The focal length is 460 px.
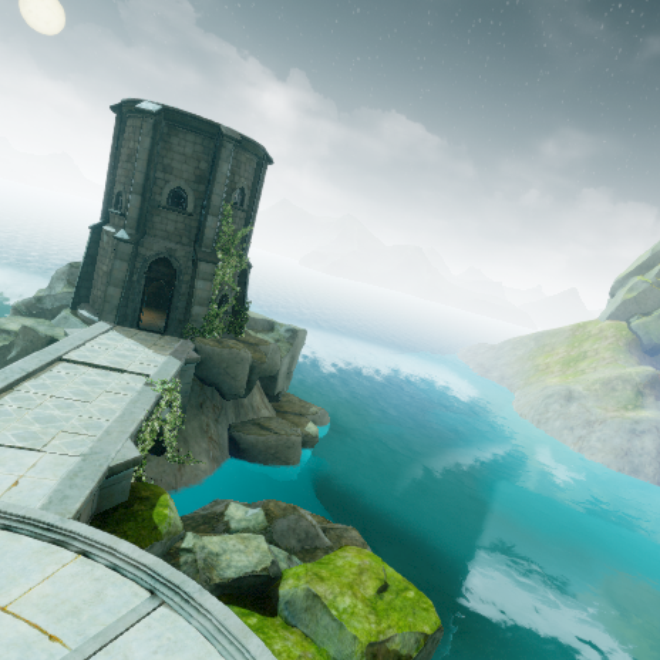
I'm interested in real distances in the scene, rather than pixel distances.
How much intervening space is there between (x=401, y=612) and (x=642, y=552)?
2831 centimetres

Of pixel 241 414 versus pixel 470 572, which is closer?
pixel 241 414

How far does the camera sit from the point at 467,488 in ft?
119

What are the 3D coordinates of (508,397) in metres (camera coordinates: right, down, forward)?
(22.94, 8.74, 56.01)

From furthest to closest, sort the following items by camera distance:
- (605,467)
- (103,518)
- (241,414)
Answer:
1. (605,467)
2. (241,414)
3. (103,518)

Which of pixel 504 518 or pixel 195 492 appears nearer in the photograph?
pixel 195 492

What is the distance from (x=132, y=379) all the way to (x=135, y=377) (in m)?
0.20

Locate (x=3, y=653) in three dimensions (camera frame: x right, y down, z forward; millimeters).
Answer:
(-3911, 3923, 5684)

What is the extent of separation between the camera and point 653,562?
28.2 m

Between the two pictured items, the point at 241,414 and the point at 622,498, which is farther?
the point at 622,498

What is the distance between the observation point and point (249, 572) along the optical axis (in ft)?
35.5

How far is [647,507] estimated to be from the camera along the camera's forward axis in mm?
32166

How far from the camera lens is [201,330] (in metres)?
22.5

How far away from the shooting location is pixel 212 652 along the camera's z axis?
6.21 m

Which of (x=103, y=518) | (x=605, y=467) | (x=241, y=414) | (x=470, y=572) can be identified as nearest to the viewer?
(x=103, y=518)

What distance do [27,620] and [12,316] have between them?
21260 millimetres

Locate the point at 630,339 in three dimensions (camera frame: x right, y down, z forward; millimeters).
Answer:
(40065, 1300, 57136)

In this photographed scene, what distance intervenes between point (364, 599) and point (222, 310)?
16387 millimetres

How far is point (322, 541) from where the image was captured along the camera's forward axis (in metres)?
15.1

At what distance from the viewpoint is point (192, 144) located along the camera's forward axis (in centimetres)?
2133

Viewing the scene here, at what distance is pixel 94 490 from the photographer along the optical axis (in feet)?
30.0

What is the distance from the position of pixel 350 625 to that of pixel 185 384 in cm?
1251

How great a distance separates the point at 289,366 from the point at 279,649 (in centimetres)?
2164
